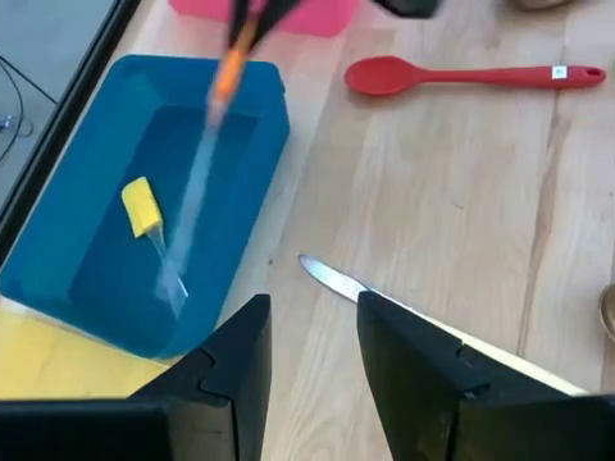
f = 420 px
[INFO] point-to-point distance the surface at column 340, row 359–the surface at column 469, row 206: 15 centimeters.
[INFO] viewer distance to the surface at column 59, row 201: 37 centimeters.
[INFO] nearest pick (the surface at column 340, row 359, the surface at column 131, row 155): The surface at column 340, row 359.
